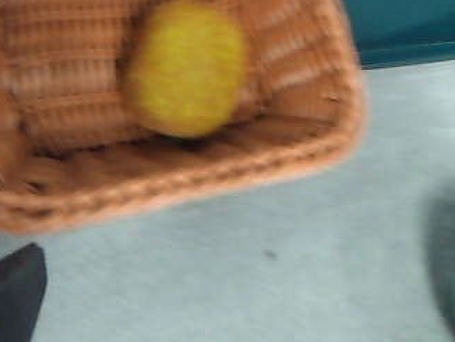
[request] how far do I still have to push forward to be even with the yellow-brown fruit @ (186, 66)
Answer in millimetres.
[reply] 182 millimetres.
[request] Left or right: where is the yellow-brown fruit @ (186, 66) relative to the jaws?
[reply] Left.
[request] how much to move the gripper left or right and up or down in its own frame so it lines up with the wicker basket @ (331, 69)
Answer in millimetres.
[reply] Right: 24 millimetres; down: 27 millimetres.
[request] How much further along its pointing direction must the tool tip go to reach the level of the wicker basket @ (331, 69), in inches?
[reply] 8.3 inches.
